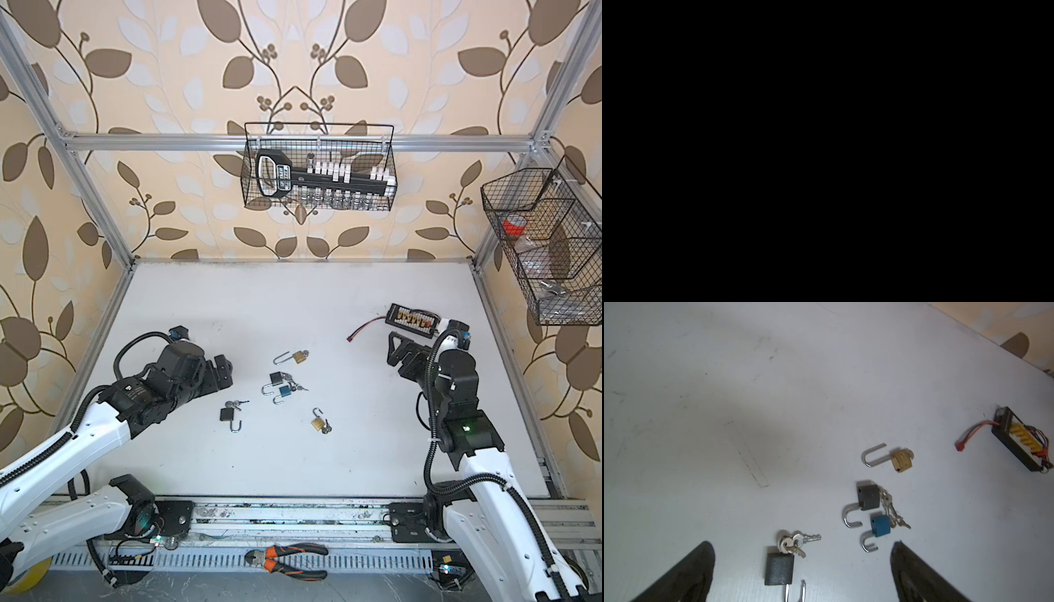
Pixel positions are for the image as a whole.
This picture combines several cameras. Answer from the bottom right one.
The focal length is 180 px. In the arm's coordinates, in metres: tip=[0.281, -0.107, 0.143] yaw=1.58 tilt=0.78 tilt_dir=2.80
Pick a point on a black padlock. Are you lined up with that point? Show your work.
Black padlock: at (779, 568)
Spot straight below the gripper: (766, 524)
Offset right in the image ≈ 0.016 m
Offset up in the image ≈ -0.043 m
Image right, in the arm's axes = (cos(yaw), sin(yaw)) = (cos(1.58), sin(1.58)) = (-0.009, 1.000)
Image up, in the arm's axes = (-sin(yaw), cos(yaw)) = (-1.000, -0.009)
Move = offset right × image right + offset up × image up = 0.016 × (-0.009, 1.000) + (-0.043) × (-1.000, -0.009) = (0.043, 0.016) m
Target = tip + move = (0.281, -0.107) + (0.043, 0.016) = (0.324, -0.091) m
Distance to move = √(0.043² + 0.016²) = 0.046 m
Lined up (within 0.02 m)? 0.046 ≥ 0.02, so no
